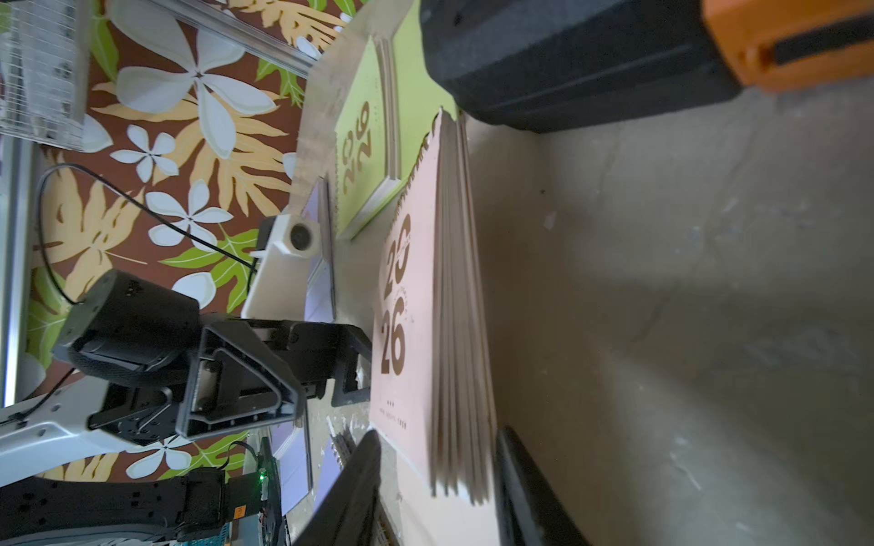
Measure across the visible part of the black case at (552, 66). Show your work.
Actual size ≈ 9.7 cm
Edge pixels: (426, 66), (726, 66)
Apparent size = 726 - 426 = 300 px
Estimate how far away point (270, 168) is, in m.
0.732
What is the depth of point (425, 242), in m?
0.121
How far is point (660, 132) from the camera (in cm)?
11.4
